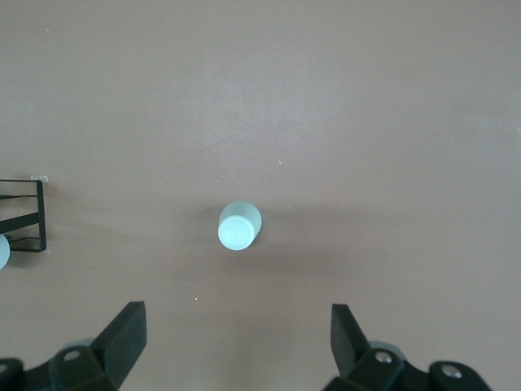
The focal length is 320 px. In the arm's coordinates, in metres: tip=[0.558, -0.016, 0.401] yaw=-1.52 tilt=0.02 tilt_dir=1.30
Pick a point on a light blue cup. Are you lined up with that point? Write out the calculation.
Light blue cup: at (241, 220)
Where the gripper would land: (258, 205)
Error right in the picture ≈ -0.026 m
Error up in the picture ≈ -0.012 m
Picture right, in the arm's axes = (cos(yaw), sin(yaw)) = (cos(-1.52), sin(-1.52)) = (0.051, -0.999)
Picture up, in the arm's axes = (-sin(yaw), cos(yaw)) = (0.999, 0.051)
Move = error right × picture right + error up × picture up = -0.026 × (0.051, -0.999) + (-0.012) × (0.999, 0.051) = (-0.013, 0.025) m
Goal = tip + move = (0.558, -0.016) + (-0.013, 0.025) = (0.545, 0.009) m
Length of the move = √((-0.013)² + 0.025²) = 0.028 m
Lined up (within 0.02 m)? 0.028 ≥ 0.02, so no
